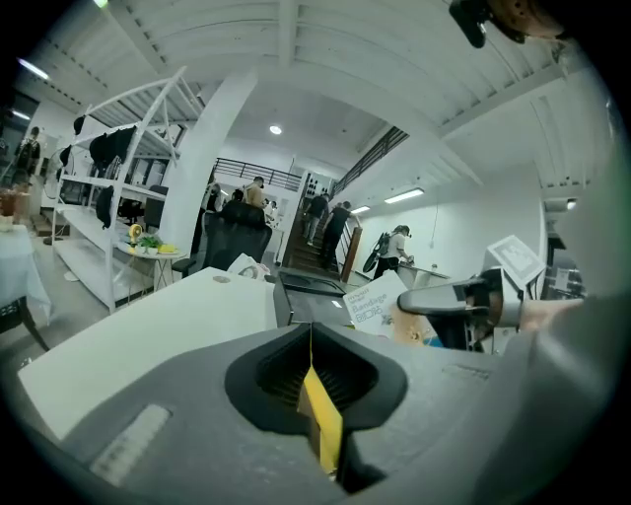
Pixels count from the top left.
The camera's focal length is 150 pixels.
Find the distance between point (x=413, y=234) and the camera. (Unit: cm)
Measured from the camera, point (x=413, y=234) is 302.9 cm away.
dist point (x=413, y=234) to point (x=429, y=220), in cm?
distance from point (x=413, y=234) to point (x=429, y=220) is roughly 48.3 cm
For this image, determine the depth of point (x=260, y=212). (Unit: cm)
The depth of point (x=260, y=212) is 114.2 cm.
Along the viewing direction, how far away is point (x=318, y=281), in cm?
The depth of point (x=318, y=281) is 48.0 cm.
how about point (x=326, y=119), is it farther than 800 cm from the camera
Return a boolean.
false
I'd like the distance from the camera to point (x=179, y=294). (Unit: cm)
Point (x=179, y=294) is at a depth of 27.9 cm.
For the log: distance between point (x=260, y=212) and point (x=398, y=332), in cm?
A string stretched from point (x=260, y=212) to point (x=398, y=332) would measure 118.9 cm.
